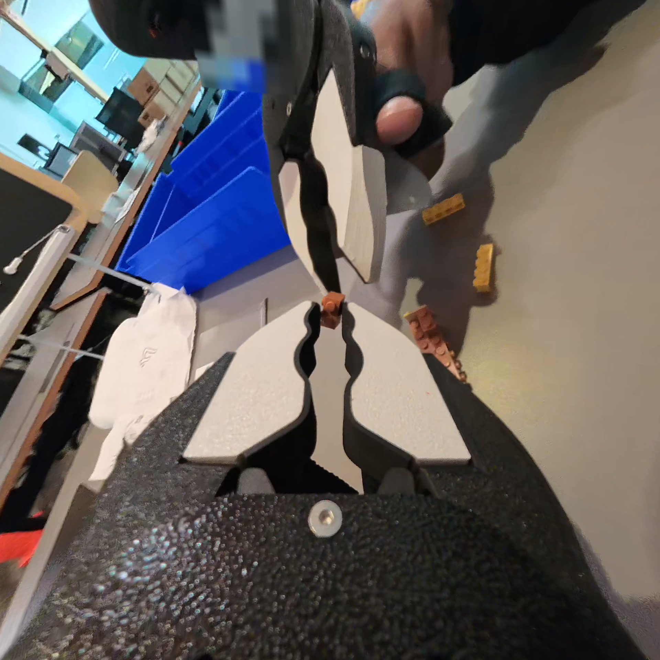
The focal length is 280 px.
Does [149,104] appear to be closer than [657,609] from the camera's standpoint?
No

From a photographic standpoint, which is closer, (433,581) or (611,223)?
(433,581)

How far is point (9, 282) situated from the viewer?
1.289 feet

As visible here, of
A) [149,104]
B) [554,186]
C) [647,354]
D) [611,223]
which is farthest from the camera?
[149,104]

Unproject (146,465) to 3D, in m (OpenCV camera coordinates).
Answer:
(-0.040, 0.030, 0.060)

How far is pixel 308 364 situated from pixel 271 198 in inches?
9.28

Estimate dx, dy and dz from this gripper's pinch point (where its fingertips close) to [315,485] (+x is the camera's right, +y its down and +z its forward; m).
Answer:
(-0.010, 0.120, 0.052)

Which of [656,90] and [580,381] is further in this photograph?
[656,90]

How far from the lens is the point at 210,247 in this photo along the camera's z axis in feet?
1.157

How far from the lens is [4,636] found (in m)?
0.372

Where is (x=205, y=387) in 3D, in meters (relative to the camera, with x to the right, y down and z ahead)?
(-0.036, 0.017, 0.080)

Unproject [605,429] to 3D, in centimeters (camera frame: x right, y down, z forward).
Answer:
(13.3, 4.8, 13.3)

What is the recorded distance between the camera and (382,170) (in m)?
0.121

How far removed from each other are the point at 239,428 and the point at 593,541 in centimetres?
16.4

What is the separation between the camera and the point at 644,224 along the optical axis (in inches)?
6.14

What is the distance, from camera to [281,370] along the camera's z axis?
8.6 cm

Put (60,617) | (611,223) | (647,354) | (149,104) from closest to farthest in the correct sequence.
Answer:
(60,617)
(647,354)
(611,223)
(149,104)

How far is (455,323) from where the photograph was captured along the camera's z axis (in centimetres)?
19.5

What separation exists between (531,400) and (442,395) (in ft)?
0.368

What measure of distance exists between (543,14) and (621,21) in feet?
0.243

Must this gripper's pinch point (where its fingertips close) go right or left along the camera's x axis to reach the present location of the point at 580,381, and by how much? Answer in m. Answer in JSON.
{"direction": "right", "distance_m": 0.132}

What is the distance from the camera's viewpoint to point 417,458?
0.205ft

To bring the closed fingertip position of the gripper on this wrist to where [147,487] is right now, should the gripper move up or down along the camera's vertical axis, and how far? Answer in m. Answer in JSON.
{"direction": "down", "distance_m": 0.044}

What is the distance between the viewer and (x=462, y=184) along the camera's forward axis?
0.238m

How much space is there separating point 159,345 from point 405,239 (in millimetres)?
363

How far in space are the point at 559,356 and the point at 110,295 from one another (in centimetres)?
217.1

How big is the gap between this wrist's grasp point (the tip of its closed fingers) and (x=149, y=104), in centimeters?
293.9
